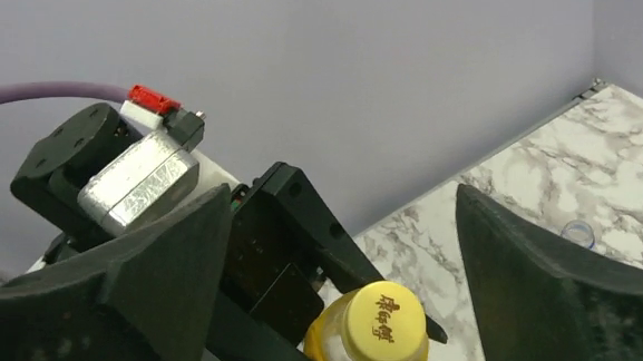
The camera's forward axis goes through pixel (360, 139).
Operator: What move, in centimeters along the camera axes (x right, y down, z forward), would bring the gripper's fingertips exactly to the yellow bottle?
Robot: 0.9, 4.9, 0.1
